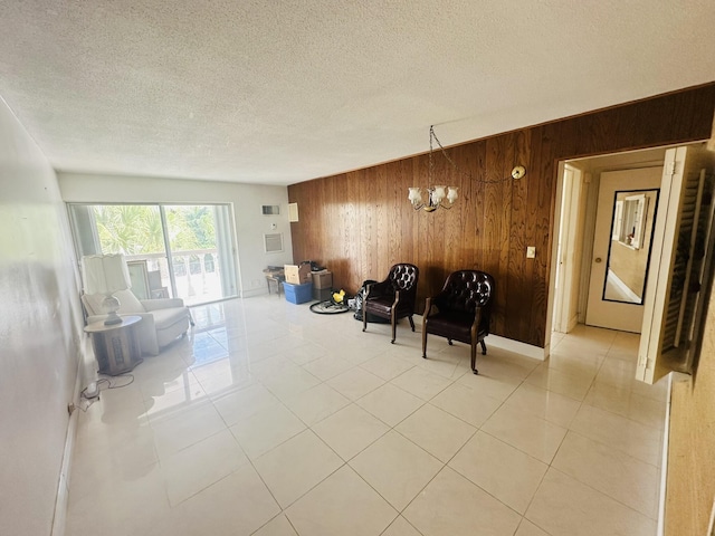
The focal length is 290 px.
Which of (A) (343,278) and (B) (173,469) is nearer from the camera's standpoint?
(B) (173,469)

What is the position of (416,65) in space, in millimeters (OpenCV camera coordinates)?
(339, -1173, 1668)

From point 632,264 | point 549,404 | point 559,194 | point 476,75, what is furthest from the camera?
point 632,264

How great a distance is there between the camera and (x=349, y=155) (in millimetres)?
3830

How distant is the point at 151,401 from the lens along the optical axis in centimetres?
258

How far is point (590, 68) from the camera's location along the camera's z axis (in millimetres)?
1756

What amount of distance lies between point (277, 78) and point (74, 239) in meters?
4.89

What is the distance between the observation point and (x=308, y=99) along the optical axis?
2.09 metres

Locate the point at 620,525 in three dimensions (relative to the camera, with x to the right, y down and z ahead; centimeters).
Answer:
(131, 128, 144)

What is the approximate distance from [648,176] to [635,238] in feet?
2.42

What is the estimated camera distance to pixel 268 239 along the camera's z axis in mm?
6445

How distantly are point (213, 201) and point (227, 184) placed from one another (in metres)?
0.44

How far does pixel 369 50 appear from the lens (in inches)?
59.8

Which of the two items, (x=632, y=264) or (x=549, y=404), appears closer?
(x=549, y=404)

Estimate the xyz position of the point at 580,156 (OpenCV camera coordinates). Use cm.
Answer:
(203, -101, 263)

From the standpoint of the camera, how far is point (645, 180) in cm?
348

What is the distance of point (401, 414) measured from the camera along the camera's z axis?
2.30m

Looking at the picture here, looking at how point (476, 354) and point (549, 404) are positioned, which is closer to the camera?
point (549, 404)

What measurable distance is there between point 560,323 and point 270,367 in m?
3.78

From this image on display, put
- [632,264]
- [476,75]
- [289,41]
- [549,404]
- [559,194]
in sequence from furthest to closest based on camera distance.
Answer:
[632,264], [559,194], [549,404], [476,75], [289,41]

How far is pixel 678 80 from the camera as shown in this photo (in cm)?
194

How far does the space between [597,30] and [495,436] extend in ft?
8.01

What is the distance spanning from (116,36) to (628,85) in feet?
10.0
